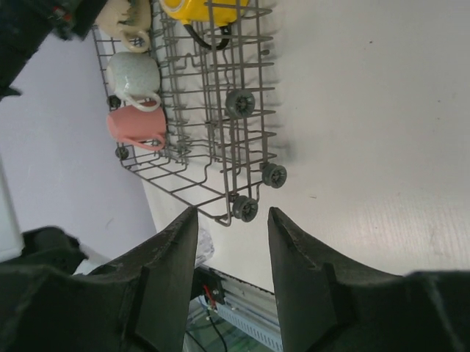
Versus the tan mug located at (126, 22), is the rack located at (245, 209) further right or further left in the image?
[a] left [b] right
b

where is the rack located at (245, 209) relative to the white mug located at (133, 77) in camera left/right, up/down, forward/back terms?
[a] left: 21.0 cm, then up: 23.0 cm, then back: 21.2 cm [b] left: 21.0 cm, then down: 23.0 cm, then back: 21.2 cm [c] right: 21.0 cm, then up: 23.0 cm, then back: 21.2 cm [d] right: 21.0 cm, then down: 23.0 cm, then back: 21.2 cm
d

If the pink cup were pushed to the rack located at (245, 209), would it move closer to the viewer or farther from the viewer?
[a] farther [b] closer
b

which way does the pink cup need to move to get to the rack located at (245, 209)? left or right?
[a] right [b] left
a

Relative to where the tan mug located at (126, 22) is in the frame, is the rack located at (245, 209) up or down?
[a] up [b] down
b

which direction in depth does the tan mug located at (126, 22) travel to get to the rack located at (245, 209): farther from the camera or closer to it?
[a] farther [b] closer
b

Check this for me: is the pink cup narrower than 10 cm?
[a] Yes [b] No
a

